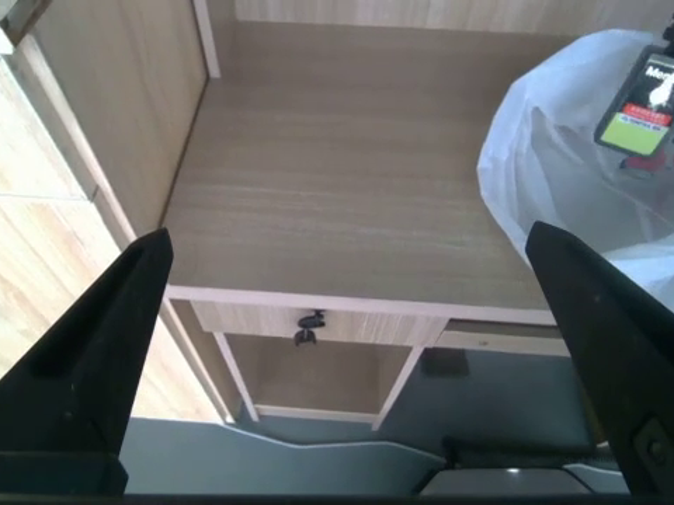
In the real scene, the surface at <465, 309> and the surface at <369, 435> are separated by 68 cm, point to point.
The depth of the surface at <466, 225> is 50 cm.
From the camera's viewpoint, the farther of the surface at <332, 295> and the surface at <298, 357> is the surface at <298, 357>.
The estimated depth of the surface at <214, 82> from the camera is 60 cm.
